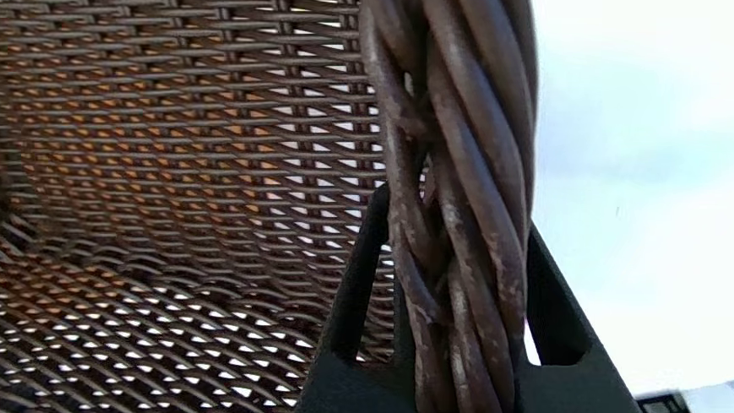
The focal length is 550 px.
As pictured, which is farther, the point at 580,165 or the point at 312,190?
the point at 580,165

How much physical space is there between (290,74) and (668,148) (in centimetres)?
20.8

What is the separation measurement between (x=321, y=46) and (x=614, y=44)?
6.99 inches

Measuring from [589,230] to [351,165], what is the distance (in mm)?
177

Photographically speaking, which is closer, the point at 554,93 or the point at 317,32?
the point at 317,32

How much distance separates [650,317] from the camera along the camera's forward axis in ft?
1.01

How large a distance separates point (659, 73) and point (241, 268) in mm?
231

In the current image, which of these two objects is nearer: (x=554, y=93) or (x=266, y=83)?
(x=266, y=83)

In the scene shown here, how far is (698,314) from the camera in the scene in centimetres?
29.5

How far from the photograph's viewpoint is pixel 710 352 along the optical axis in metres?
0.29

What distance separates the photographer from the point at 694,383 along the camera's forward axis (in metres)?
0.30

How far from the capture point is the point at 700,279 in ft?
0.95

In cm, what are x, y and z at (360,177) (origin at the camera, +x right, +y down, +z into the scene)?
(-0.2, -1.0, 20.1)

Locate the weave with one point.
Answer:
(99, 163)

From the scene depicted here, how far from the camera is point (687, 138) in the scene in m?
0.28

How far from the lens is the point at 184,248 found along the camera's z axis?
0.796 ft

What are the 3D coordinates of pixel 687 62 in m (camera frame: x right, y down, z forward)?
(0.163, -0.073, 0.271)

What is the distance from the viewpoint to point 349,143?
199 mm
